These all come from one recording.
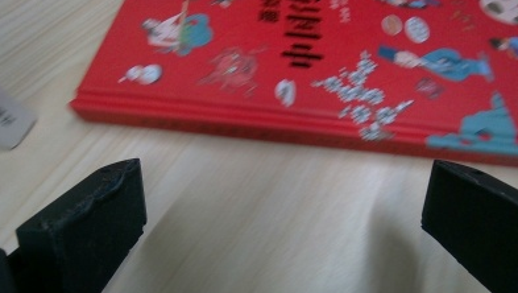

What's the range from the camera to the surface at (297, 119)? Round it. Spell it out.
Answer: eleven centimetres
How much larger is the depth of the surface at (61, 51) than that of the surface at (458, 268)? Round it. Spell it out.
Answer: four centimetres
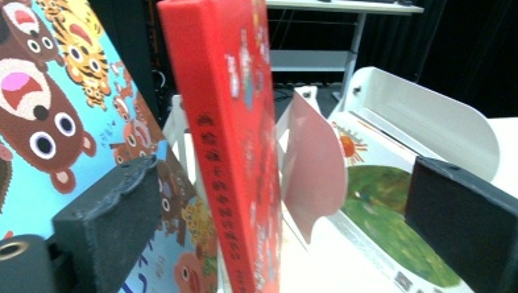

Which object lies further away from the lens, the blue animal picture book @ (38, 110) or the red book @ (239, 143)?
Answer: the blue animal picture book
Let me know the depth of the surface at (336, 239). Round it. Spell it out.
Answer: thirty-one centimetres
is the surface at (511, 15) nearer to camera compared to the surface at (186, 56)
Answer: no
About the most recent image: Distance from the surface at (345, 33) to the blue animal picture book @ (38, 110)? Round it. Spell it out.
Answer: two hundred forty-seven centimetres
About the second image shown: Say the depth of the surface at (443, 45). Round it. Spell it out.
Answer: one hundred forty-six centimetres
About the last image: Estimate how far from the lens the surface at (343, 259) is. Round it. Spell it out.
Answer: twenty-nine centimetres
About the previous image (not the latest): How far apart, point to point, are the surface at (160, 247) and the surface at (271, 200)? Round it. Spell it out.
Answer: four centimetres
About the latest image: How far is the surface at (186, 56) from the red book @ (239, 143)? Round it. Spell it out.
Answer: three centimetres
